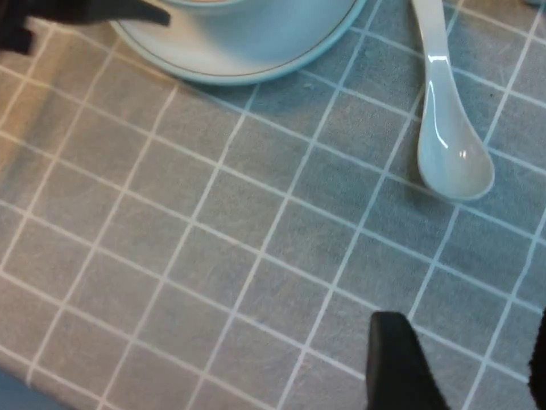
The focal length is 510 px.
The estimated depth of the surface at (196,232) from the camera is 32.2 centimetres.
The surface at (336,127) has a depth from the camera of 32.6 centimetres.
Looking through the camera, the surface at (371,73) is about 33.0 centimetres away.
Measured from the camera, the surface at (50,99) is 34.1 centimetres away.
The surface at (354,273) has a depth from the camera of 31.2 centimetres.
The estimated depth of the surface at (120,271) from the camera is 32.1 centimetres.
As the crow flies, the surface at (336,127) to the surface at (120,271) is 16.2 centimetres.
